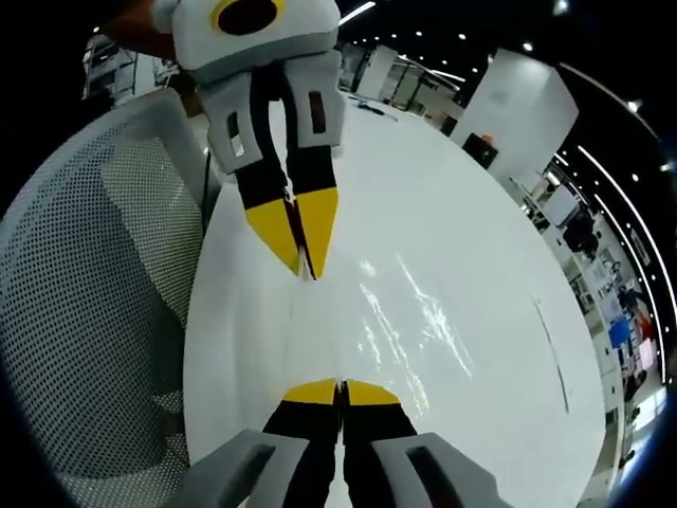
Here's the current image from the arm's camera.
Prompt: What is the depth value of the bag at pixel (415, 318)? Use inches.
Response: Roughly 8.9 inches from the viewpoint.

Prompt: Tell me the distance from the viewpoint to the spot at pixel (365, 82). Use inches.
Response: 131.0 inches from the camera.

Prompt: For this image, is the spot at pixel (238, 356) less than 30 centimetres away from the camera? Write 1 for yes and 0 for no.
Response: 1

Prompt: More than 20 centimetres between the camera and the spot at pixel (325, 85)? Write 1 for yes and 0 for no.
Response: 0

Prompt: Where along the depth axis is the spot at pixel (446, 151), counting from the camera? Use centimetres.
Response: Maybe 83.8 centimetres.

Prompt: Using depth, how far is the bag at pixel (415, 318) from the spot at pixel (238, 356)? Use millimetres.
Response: I'd say 177 millimetres.

